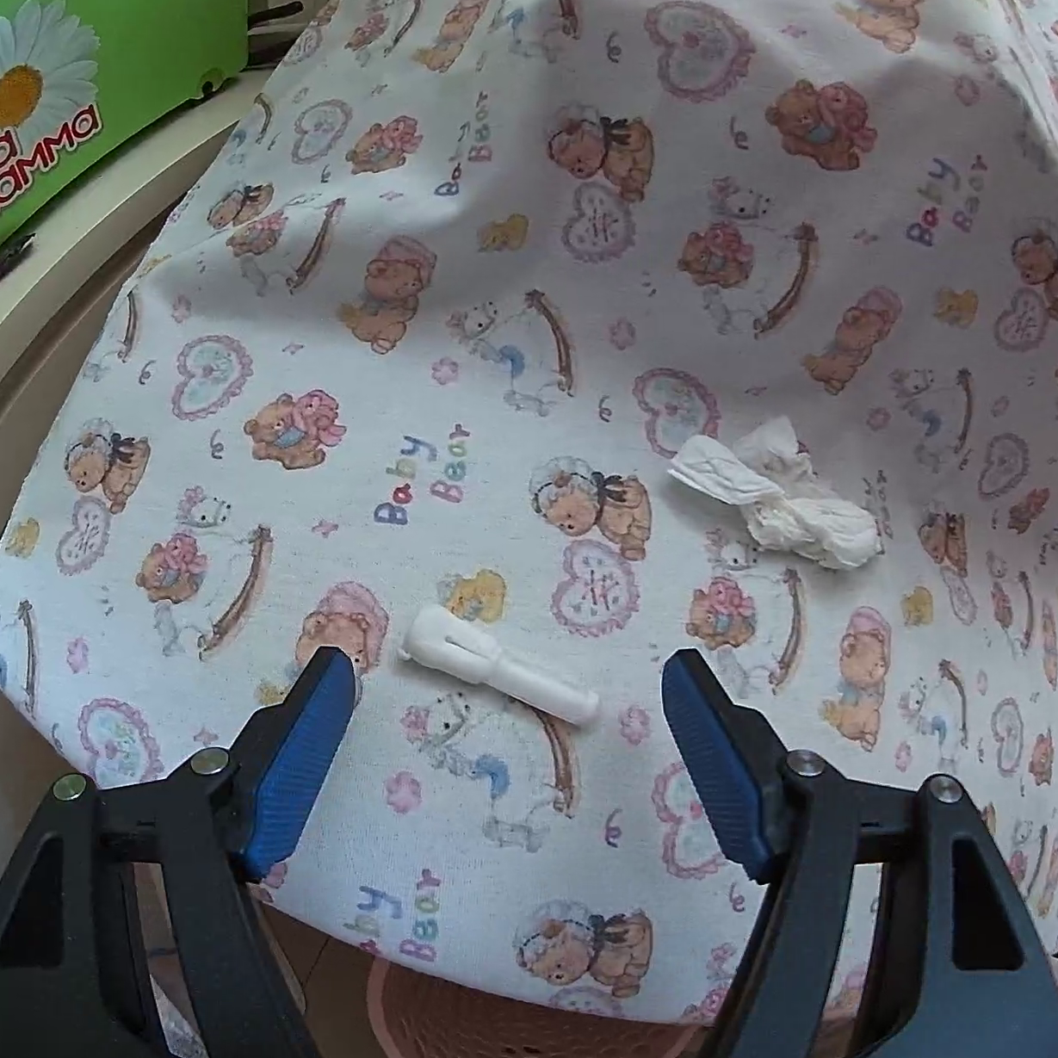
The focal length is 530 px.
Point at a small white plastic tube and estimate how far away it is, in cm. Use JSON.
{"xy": [445, 642], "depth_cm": 12.9}
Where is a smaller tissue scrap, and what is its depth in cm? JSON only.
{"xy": [765, 475], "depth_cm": 16.1}
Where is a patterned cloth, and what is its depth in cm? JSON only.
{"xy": [559, 211], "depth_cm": 15.7}
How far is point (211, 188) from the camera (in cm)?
18.8
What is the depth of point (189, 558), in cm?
13.7
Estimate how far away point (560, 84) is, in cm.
12.5
